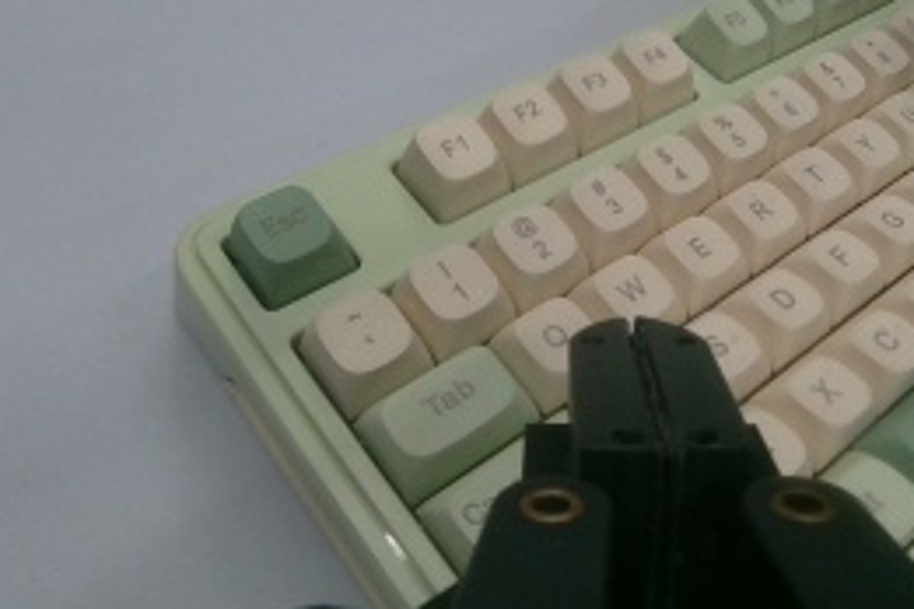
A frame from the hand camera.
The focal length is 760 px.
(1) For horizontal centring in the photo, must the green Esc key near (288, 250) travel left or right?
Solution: right
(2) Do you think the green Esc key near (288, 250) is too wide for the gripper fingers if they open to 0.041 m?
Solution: no
